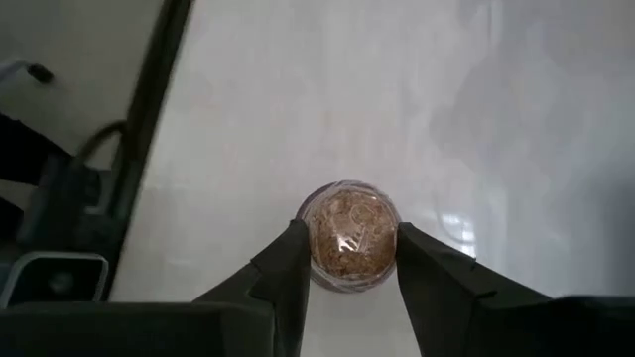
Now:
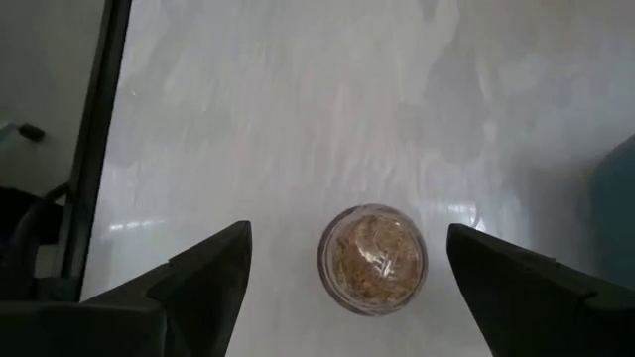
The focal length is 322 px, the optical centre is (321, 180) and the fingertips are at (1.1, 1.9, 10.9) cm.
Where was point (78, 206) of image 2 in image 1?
[132, 147]
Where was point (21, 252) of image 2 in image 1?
[76, 183]
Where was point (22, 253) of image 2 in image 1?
[77, 184]
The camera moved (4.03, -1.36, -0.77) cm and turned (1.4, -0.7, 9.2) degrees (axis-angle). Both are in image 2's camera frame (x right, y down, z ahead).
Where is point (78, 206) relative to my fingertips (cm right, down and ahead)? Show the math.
Same point in image 1: (132, 147)
Lens distortion: small
Without the rotation = (132, 147) rotated by (-1.4, 0.7, -9.2) degrees = (135, 185)
Disparity in x = 135 − 78 = 57 px
Pixels from centre = 135 − 321 = -186 px
Depth = (focal length × move right − pixels from centre × move ahead) ÷ disparity = (322 × 4.03 − (-186) × (-0.77)) ÷ 57 = (1297.66 − 143.22) ÷ 57 = 1154.44 ÷ 57 = 20.3 cm
Right of the camera ≈ -15.5 cm
Down from the camera ≈ 1.7 cm
Offset = (right, down, depth) − fingertips = (-15.5, 1.7, 20.3) − (1.1, 1.9, 10.9) = (-16.6, -0.2, 9.4) cm
Between the fingers? no
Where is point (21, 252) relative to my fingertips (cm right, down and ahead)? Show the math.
Same point in image 1: (76, 183)
Lens distortion: small
Without the rotation = (76, 183) rotated by (-1.4, 0.7, -9.2) degrees = (86, 229)
Disparity in x = 86 − 21 = 65 px
Pixels from centre = 86 − 321 = -235 px
Depth = (focal length × move right − pixels from centre × move ahead) ÷ disparity = (322 × 4.03 − (-235) × (-0.77)) ÷ 65 = (1297.66 − 180.95) ÷ 65 = 1116.71 ÷ 65 = 17.2 cm
Right of the camera ≈ -16.3 cm
Down from the camera ≈ 3.9 cm
Offset = (right, down, depth) − fingertips = (-16.3, 3.9, 17.2) − (1.1, 1.9, 10.9) = (-17.4, 2.0, 6.3) cm
Between the fingers? no
